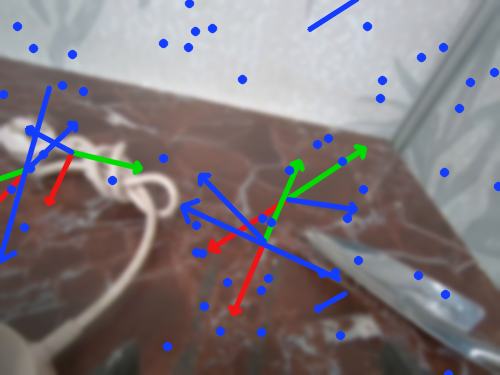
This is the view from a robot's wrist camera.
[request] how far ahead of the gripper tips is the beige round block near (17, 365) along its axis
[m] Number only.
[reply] 0.010
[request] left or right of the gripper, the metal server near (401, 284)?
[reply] right
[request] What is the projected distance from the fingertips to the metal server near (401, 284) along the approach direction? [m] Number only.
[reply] 0.094
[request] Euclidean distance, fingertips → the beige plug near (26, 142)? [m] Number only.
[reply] 0.249
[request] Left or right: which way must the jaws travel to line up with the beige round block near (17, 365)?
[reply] left
